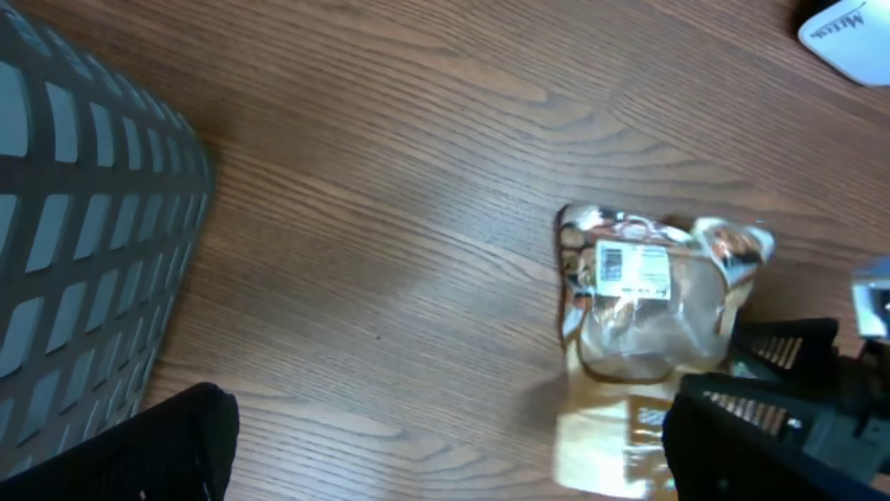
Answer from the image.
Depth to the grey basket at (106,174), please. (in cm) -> 16.3
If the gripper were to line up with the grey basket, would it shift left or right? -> left
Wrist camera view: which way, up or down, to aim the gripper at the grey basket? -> up
